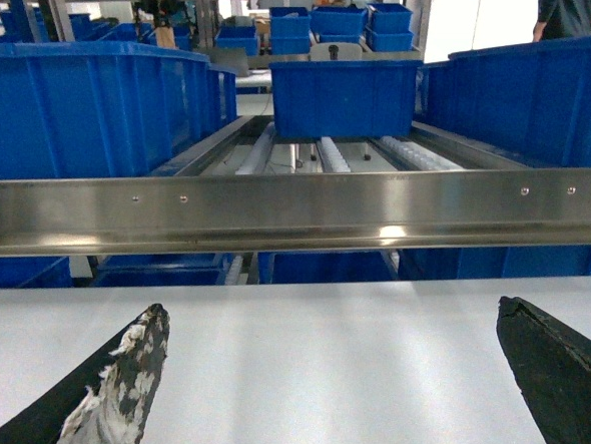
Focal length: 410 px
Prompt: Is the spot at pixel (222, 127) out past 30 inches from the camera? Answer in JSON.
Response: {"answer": true}

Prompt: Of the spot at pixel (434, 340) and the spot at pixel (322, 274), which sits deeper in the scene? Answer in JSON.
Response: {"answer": "spot at pixel (322, 274)"}

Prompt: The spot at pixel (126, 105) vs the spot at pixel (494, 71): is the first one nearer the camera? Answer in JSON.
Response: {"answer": true}

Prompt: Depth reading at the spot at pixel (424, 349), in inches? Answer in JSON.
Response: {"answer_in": 18.2}

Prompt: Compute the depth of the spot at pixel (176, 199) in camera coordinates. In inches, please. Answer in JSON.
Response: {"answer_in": 18.8}

